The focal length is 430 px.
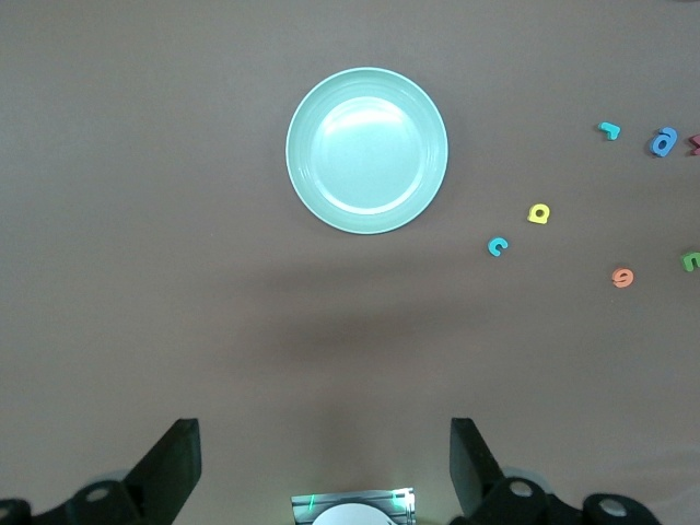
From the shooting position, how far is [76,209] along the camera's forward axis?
557mm

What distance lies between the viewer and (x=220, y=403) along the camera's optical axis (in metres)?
0.626

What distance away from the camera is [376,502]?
26.35 inches

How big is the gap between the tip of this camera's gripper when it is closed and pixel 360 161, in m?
0.420

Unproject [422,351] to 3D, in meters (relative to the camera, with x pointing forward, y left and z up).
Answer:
(0.605, -0.099, -0.120)

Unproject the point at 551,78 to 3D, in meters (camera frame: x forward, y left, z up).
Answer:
(0.516, -0.244, 0.232)

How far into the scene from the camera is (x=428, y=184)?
0.531 meters

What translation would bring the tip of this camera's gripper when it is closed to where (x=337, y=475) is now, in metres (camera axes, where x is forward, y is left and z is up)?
(0.492, 0.015, -0.261)

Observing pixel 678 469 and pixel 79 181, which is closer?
pixel 79 181

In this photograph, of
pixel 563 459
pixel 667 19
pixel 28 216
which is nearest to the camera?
pixel 667 19

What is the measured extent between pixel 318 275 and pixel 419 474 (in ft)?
1.162

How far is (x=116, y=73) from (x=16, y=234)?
25.7 cm

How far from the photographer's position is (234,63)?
512 mm

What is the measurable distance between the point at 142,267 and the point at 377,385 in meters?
0.369

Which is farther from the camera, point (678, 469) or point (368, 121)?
point (678, 469)

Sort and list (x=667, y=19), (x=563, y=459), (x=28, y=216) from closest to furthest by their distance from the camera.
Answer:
1. (x=667, y=19)
2. (x=28, y=216)
3. (x=563, y=459)

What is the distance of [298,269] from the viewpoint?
576 millimetres

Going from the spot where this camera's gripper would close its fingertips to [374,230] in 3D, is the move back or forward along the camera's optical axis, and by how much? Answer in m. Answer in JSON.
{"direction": "forward", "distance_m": 0.380}

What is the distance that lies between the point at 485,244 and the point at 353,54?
293mm

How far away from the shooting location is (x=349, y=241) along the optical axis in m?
0.566

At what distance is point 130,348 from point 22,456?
26.2cm

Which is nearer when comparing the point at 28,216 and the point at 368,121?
the point at 368,121

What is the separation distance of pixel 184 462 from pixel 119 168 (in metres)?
0.514

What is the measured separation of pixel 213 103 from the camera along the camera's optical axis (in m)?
0.524

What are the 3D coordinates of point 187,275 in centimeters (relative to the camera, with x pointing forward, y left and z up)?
(57.8, 22.7, -1.1)

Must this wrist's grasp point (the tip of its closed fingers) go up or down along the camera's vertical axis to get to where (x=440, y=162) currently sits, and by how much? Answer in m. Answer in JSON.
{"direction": "up", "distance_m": 0.191}

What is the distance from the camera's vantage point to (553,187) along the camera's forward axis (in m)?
0.549
